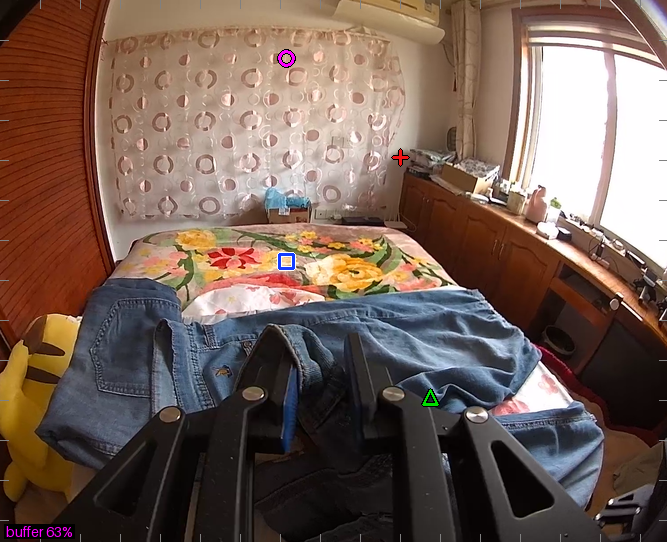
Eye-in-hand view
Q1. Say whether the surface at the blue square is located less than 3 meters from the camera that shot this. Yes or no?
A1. yes

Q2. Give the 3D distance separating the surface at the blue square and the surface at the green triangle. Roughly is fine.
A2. roughly 0.9 meters

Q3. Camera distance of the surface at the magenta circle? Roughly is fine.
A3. About 1.4 meters from the camera.

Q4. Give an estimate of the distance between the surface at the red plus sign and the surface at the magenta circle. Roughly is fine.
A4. Estimated: 1.2 meters.

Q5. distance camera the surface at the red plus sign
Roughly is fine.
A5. Its depth is about 2.0 meters.

